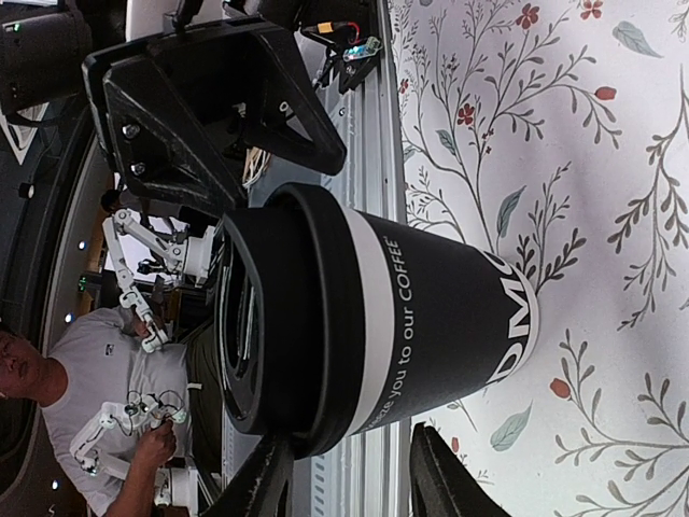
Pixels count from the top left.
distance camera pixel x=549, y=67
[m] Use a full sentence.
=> From the viewpoint of this photo, pixel x=549, y=67 is 0.16 meters away.
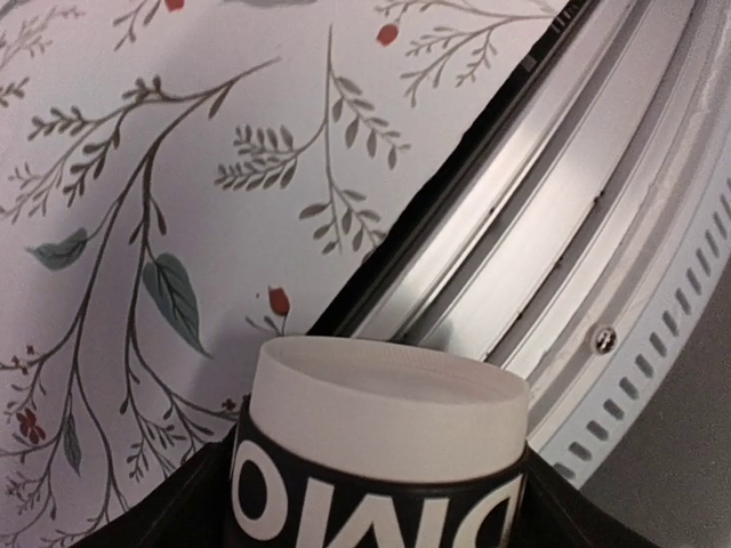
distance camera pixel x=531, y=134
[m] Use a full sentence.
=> From the viewpoint of this photo, pixel x=531, y=134 is 0.11 meters away.
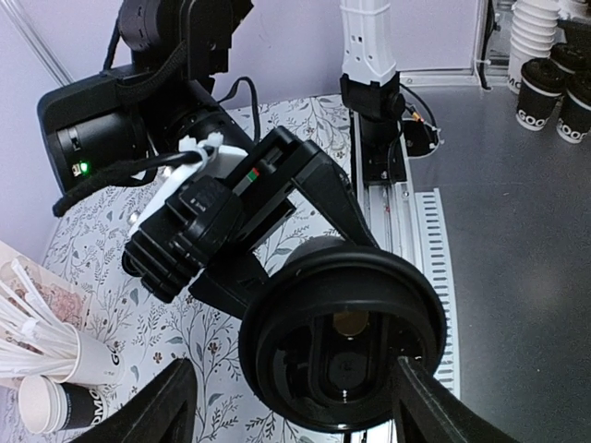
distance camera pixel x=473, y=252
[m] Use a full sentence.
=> From the viewpoint of this photo, pixel x=473, y=252 is 0.38 meters away.
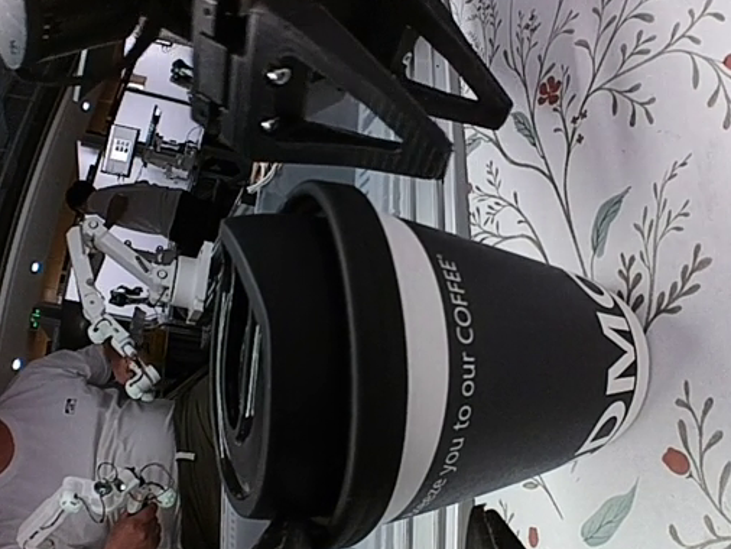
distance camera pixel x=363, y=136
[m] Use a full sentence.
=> From the viewpoint of this photo, pixel x=363, y=136 is 0.17 meters away.
